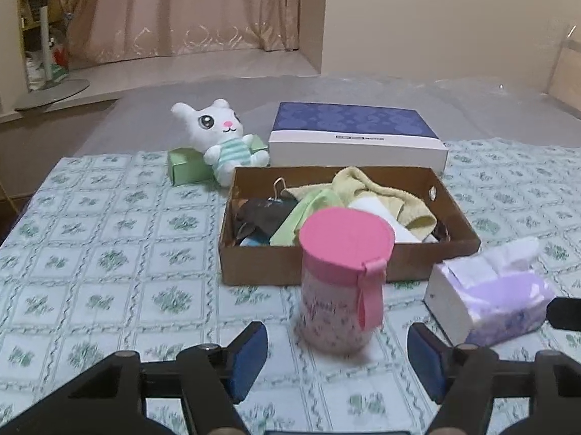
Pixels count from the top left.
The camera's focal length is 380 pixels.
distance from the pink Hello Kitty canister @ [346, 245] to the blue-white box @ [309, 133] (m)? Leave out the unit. 0.457
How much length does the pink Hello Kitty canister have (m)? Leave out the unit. 0.157
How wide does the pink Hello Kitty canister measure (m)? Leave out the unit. 0.078
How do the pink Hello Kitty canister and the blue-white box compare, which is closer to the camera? pink Hello Kitty canister
